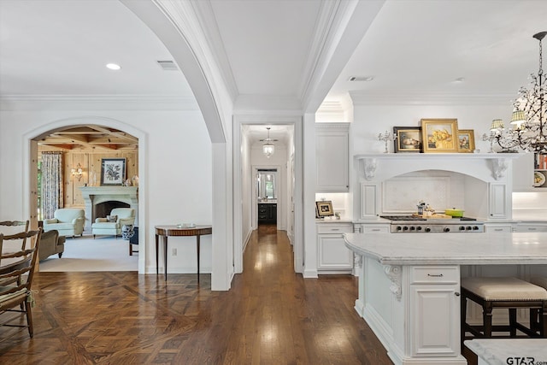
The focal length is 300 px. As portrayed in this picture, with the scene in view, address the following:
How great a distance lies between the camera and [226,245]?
4371mm

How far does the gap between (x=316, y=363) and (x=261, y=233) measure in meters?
6.97

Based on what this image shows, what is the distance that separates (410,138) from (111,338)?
4.91 meters

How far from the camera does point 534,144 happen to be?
123 inches

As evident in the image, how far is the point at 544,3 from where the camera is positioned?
8.39ft

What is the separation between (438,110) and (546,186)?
2.23 meters

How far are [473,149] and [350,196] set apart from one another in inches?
85.5

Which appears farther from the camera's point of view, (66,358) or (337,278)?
(337,278)

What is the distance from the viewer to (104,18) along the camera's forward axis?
8.76 ft

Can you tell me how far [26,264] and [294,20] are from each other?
3.65m

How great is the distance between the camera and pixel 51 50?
3.31 metres

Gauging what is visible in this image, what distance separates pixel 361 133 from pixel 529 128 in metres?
2.23

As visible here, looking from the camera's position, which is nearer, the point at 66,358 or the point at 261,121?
the point at 66,358

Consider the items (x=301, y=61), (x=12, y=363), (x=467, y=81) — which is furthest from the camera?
(x=467, y=81)

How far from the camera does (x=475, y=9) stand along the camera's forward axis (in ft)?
8.68

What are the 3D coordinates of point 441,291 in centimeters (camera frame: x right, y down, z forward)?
(128, 83, 232)

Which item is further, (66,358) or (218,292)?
(218,292)

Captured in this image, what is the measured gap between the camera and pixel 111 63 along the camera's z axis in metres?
3.67

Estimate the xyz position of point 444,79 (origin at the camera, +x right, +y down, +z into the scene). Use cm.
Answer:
(246, -148, 436)

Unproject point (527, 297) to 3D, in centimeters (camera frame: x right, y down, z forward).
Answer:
(191, 87, 228)

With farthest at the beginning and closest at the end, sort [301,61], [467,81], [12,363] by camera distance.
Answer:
[467,81] → [301,61] → [12,363]

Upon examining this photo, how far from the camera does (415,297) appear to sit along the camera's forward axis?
232 cm

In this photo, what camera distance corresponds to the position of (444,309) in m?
2.32
